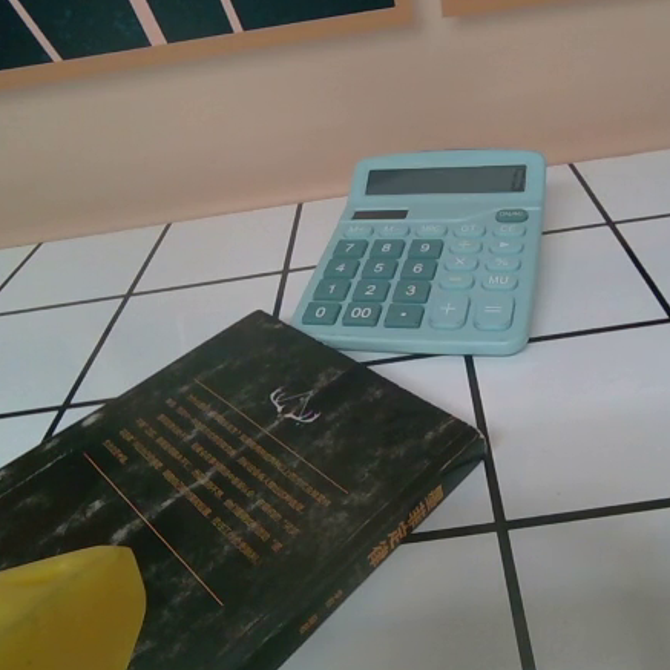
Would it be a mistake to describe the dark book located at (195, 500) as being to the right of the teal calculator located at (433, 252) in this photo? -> yes
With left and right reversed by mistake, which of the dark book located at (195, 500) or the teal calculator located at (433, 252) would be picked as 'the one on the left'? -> the teal calculator
